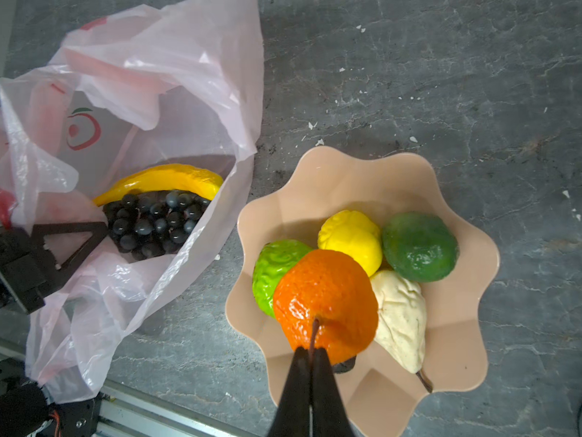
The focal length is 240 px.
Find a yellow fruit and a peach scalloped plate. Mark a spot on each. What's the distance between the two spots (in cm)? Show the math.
Yellow fruit: pixel (351, 236), depth ≈ 23.0 cm
Peach scalloped plate: pixel (459, 340), depth ≈ 21.9 cm
Gap in the image plane ≈ 13.0 cm
Depth gap = 23.0 − 21.9 = 1.1 cm
Straight-line distance = √(gap in the image plane² + depth gap²) = √(13.0² + 1.1²) = 13.0 cm
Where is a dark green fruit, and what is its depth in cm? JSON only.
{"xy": [418, 245], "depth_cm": 20.0}
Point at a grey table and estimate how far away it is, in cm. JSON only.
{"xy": [507, 95], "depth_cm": 27.1}
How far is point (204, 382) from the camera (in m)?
0.32
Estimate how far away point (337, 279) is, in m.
0.12
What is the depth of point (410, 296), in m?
0.22
